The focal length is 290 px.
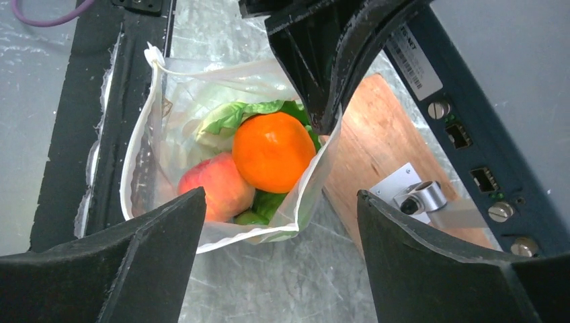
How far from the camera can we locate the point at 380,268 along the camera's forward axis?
11.1 centimetres

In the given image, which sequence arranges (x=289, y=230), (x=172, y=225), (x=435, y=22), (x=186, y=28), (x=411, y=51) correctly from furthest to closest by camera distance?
(x=186, y=28)
(x=289, y=230)
(x=411, y=51)
(x=435, y=22)
(x=172, y=225)

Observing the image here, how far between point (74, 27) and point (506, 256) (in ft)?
1.791

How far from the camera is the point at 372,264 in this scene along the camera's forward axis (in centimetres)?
12.2

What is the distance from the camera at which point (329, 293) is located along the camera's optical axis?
0.414m

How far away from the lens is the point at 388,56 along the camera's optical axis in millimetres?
194

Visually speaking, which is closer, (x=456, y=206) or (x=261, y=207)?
(x=261, y=207)

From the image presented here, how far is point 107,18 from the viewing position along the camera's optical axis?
43.2cm

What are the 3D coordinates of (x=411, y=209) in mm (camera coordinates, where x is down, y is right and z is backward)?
(73, 178, -427)

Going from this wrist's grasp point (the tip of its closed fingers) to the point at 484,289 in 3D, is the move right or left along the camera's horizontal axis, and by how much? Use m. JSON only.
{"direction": "right", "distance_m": 0.041}

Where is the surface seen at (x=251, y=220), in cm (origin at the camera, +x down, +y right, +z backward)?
(6.4, -4.1, -30.8)

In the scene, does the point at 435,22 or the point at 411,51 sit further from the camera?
the point at 411,51

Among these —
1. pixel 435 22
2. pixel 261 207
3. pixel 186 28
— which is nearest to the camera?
pixel 435 22

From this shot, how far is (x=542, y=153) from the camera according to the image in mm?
152

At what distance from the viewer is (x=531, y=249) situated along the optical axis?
0.521ft

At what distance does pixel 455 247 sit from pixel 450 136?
122mm

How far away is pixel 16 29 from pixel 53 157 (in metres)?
0.193

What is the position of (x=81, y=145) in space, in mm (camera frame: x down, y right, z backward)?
(-20, -270, -373)

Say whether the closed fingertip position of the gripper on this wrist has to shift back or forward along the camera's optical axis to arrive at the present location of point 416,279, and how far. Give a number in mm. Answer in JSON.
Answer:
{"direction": "back", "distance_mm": 70}

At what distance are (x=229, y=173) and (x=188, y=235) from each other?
6.62 inches

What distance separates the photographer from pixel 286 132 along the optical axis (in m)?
0.271

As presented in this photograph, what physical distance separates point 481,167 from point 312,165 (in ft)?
0.328

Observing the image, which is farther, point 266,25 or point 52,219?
point 52,219

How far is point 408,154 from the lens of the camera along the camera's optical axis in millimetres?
509

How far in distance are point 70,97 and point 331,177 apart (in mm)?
380

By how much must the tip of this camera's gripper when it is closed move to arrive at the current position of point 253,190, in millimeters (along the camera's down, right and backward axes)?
(13, -34, -165)

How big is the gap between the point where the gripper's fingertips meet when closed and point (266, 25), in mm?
111
